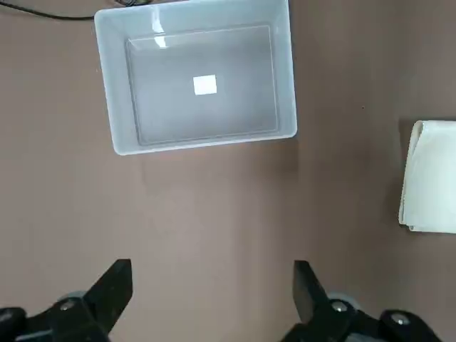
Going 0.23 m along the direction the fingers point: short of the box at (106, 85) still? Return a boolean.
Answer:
True
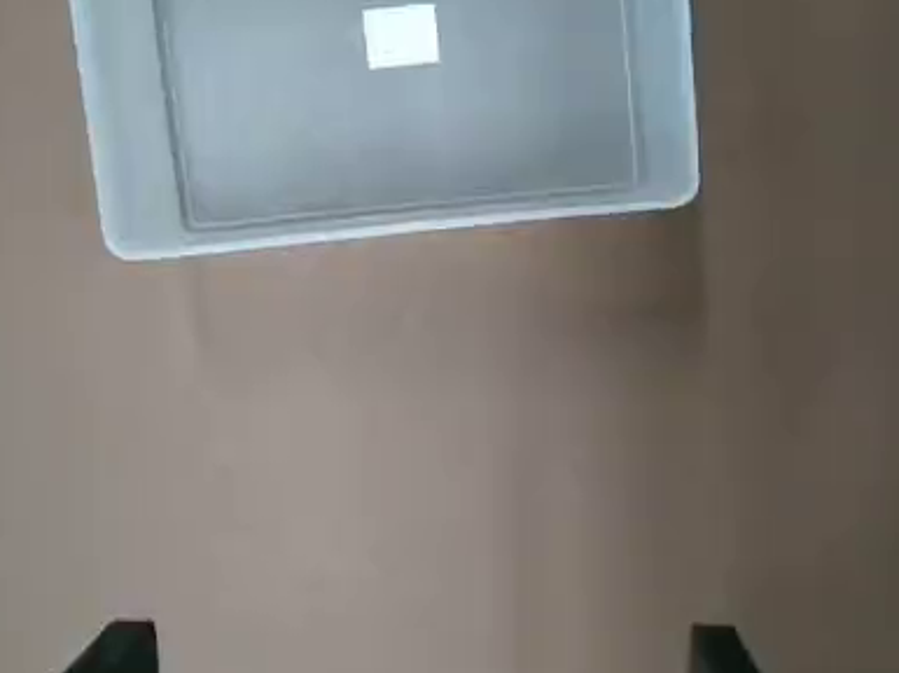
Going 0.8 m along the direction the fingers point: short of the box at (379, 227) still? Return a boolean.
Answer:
False
